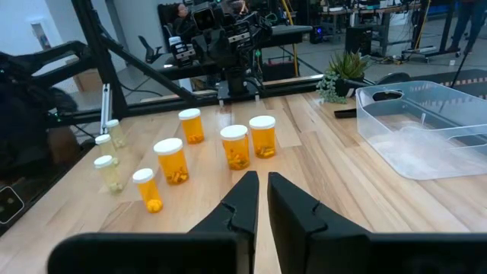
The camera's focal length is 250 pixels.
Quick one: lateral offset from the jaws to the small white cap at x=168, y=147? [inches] Left 5 in.
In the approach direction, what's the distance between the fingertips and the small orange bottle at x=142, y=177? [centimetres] 19 cm.
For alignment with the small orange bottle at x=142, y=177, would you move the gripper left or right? Left.
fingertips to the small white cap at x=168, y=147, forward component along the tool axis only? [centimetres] 26 cm.
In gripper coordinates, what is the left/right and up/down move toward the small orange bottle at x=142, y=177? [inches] Left 6 in and down 4 in.
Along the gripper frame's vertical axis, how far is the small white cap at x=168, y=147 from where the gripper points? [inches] Down 4 in.
